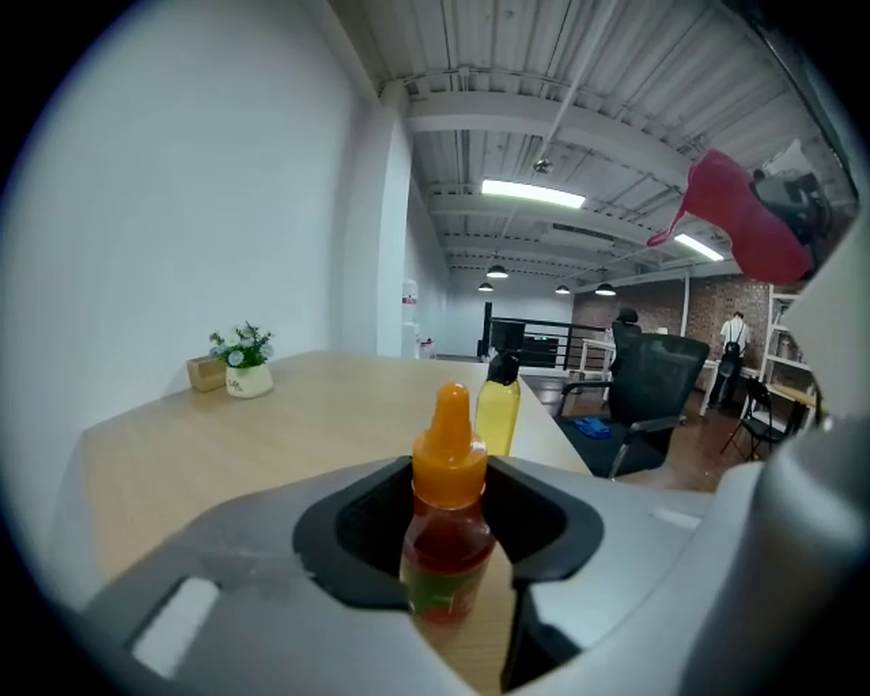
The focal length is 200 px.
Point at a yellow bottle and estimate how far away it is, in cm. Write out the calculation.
Position in the image: (496, 407)
Opposite edges: (477, 398), (518, 407)
Size in the image = sqrt((518 - 477)^2 + (407 - 398)^2) = 42 px
Physical size ≈ 4.1 cm
Depth = focal length * physical size / size in the image = 200 * 4.1 / 42 = 19.5 cm
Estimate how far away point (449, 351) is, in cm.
458.2
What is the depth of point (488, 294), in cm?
435.3
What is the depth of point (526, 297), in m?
4.305
